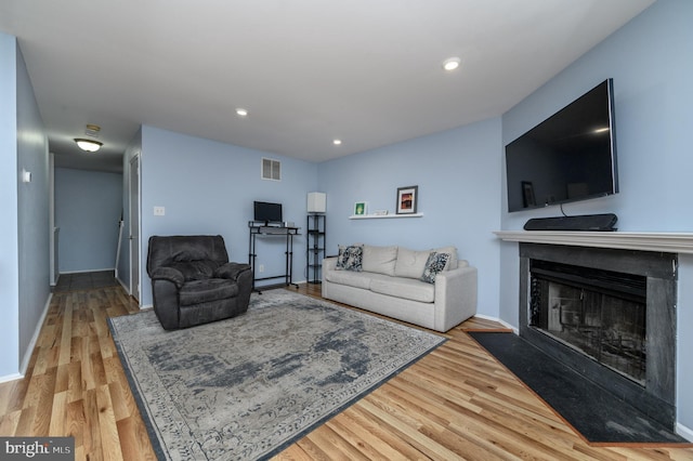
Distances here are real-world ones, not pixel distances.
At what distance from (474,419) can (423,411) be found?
0.92ft

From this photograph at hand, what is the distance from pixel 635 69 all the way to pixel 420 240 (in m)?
2.68

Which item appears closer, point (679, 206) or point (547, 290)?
point (679, 206)

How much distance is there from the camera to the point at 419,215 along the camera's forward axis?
4.03 meters

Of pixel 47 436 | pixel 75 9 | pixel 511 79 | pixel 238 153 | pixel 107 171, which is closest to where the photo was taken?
pixel 47 436

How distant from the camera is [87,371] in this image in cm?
202

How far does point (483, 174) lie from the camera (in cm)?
341

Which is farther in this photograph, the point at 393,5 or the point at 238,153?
the point at 238,153

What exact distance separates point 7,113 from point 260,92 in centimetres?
180

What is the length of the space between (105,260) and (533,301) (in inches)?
339

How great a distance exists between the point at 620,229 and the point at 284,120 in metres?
3.38

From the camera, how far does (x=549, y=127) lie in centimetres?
227

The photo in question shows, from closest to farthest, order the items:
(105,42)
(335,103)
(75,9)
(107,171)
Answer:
(75,9)
(105,42)
(335,103)
(107,171)

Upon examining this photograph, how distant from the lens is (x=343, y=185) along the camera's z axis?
5227 millimetres

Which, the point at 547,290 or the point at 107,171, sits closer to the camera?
the point at 547,290

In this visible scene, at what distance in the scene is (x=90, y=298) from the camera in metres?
4.06

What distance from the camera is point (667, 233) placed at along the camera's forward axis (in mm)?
1448

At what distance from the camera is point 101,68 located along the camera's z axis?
2.33 meters

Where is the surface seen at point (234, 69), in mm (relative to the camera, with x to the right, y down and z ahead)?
(-951, -1364, 2340)

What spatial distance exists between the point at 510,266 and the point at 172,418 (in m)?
3.25

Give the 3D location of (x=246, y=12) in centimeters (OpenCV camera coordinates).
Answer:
(-62, -135, 171)

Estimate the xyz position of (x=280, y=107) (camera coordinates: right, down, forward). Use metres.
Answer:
(-0.74, -1.38, 3.10)

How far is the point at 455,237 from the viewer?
12.1 feet
